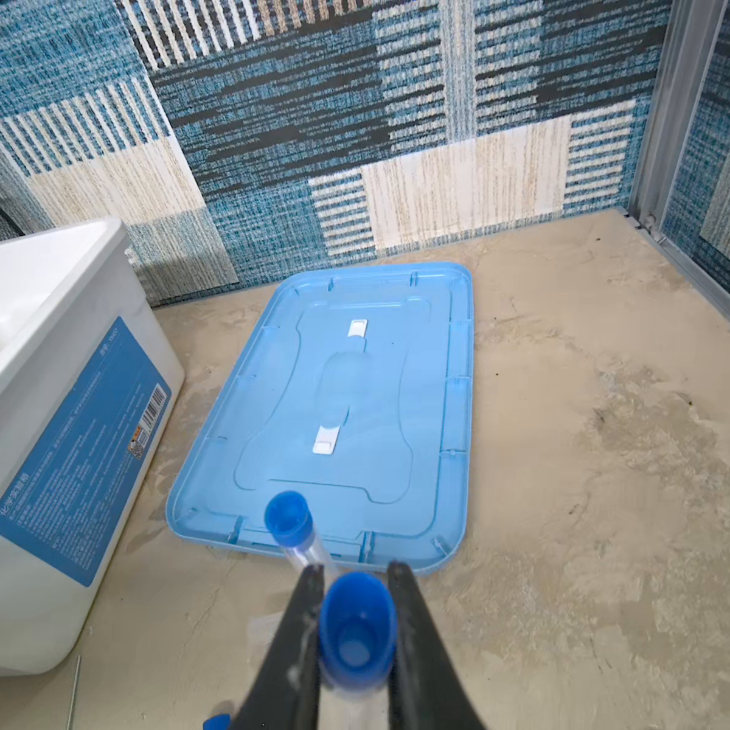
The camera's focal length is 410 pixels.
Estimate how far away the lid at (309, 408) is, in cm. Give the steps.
Real size ≈ 25.1 cm
Edges: (216, 401), (471, 420)
Size in the image = √((471 − 216)² + (420 − 401)²) = 256 px
Depth = focal length × real size / size in the image = 410 × 25.1 / 256 = 40.2 cm
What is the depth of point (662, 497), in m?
0.28
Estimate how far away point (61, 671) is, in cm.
28.9
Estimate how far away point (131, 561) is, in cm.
33.5
